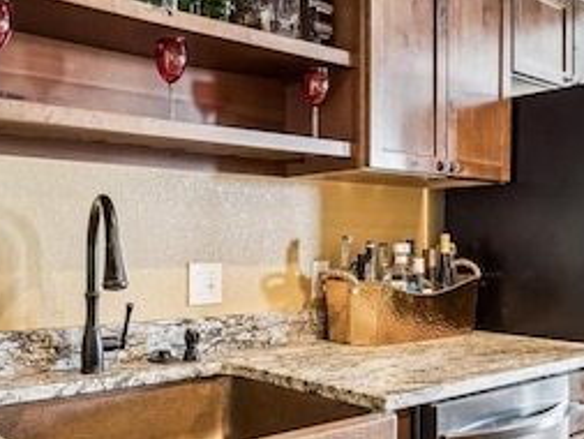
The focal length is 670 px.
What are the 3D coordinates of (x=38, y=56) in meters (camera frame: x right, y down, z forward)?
(-0.62, -0.40, 1.58)

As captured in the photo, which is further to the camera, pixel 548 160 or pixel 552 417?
pixel 548 160

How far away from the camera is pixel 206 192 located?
77.0 inches

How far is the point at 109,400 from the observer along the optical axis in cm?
151

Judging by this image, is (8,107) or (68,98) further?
(68,98)

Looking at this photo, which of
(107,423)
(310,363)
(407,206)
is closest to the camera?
(107,423)

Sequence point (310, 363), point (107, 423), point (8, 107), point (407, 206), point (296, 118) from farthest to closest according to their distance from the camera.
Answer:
1. point (407, 206)
2. point (296, 118)
3. point (310, 363)
4. point (107, 423)
5. point (8, 107)

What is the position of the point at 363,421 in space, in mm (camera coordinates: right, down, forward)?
(132, 399, 1356)

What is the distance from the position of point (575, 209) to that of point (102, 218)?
1552 millimetres

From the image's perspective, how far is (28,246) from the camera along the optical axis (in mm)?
1563

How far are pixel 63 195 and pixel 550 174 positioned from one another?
1609mm

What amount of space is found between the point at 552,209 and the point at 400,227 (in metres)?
0.48

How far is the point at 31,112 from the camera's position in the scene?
1307 mm

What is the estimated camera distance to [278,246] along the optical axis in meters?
2.15

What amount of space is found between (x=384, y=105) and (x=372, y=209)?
54 cm

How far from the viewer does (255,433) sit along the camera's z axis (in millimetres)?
1709

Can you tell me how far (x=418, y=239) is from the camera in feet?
8.76

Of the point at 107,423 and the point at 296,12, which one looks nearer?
the point at 107,423

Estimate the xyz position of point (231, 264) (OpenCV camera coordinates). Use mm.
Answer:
(-187, 136, 2010)

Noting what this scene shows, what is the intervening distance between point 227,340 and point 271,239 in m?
0.36

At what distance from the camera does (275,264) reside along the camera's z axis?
2138mm

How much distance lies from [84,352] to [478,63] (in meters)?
1.61

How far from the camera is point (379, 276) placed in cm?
236
